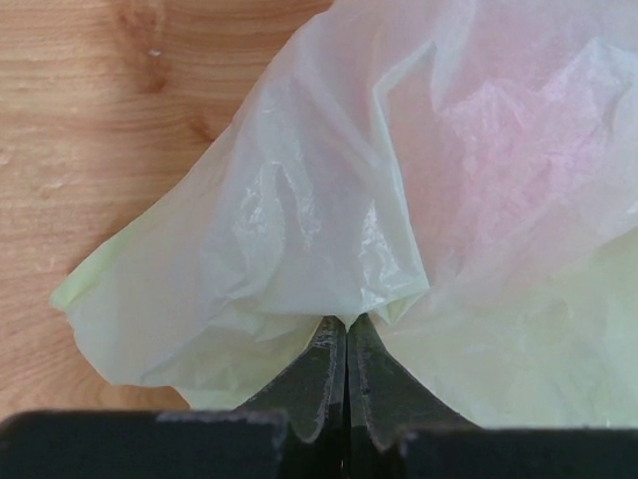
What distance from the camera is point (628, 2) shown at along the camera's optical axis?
18.0 centimetres

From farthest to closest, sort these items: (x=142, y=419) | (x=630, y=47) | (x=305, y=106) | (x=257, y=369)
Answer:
(x=630, y=47), (x=257, y=369), (x=305, y=106), (x=142, y=419)

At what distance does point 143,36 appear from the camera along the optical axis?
0.160 metres

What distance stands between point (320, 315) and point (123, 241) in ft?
0.239

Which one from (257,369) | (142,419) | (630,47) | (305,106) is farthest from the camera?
(630,47)

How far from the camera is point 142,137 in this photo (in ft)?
0.541

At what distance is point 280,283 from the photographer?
13.4 centimetres

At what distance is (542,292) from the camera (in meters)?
0.193

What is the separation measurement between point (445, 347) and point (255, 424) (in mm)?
157

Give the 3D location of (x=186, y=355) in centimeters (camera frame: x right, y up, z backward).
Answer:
(-3.9, -3.4, -14.9)

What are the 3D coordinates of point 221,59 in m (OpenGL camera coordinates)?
(-0.031, 0.058, -0.168)

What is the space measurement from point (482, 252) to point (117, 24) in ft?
0.447

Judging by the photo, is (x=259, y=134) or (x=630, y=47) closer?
(x=259, y=134)

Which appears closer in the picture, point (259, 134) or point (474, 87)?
point (259, 134)

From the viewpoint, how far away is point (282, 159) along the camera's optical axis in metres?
0.132

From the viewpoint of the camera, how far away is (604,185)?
18.1cm

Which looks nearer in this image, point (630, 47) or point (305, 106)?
point (305, 106)

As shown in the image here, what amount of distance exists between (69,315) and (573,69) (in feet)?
0.620

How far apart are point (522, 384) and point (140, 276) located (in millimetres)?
146

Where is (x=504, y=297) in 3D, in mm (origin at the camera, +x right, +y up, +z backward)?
(70, -22, -185)

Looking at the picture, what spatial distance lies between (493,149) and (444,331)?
66 mm

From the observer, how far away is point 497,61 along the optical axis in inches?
6.33

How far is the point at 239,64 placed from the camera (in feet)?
0.558
